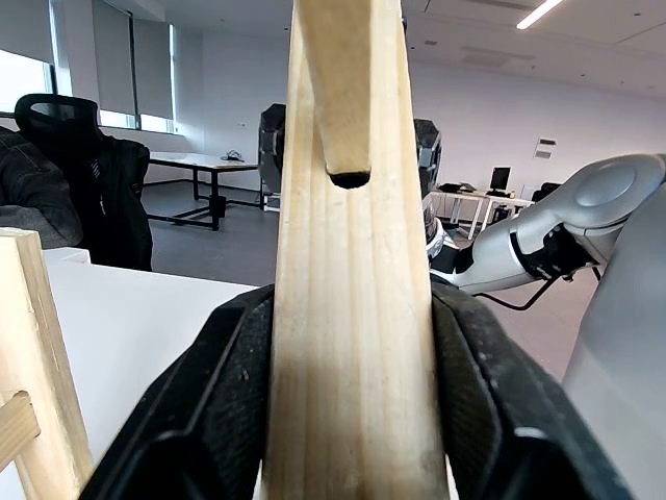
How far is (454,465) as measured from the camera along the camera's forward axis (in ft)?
0.216

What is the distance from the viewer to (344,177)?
0.286 ft

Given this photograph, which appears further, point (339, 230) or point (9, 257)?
point (9, 257)

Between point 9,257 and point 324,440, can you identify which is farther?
point 9,257

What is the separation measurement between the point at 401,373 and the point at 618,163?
345 mm

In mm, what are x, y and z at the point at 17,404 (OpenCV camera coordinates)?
(-179, 74, 170)

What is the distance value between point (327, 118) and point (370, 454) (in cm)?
7.2

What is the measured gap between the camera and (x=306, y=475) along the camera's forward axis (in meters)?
0.067

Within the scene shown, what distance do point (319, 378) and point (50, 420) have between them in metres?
0.209

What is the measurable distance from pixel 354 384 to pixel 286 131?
0.073 meters

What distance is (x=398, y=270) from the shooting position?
0.255 feet

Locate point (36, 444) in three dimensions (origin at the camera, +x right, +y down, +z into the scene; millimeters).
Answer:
(-181, 103, 183)

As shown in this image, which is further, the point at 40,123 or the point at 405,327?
the point at 40,123

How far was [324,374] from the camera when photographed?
7.2 centimetres

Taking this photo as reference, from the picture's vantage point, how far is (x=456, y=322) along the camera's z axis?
68mm

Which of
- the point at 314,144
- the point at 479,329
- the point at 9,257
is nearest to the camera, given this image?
the point at 479,329

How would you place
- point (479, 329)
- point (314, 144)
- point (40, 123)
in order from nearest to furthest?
1. point (479, 329)
2. point (314, 144)
3. point (40, 123)

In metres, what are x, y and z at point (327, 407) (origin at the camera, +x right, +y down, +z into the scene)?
(-0.003, 0.031, 0.070)

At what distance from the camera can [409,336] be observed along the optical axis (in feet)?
0.239

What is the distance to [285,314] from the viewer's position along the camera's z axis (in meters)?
0.077

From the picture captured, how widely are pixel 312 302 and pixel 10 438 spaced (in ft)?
0.691

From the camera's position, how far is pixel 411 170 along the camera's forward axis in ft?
0.292

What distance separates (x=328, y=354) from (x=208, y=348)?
0.086 ft
